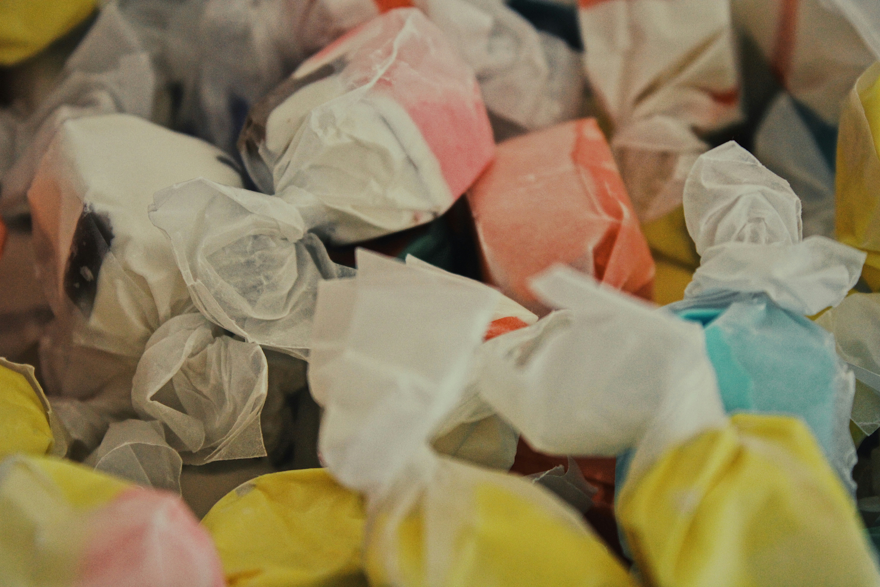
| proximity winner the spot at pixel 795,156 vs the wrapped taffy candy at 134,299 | wrapped taffy candy at 134,299 |
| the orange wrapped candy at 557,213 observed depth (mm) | 117 |
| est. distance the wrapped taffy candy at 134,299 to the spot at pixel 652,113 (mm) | 79 |
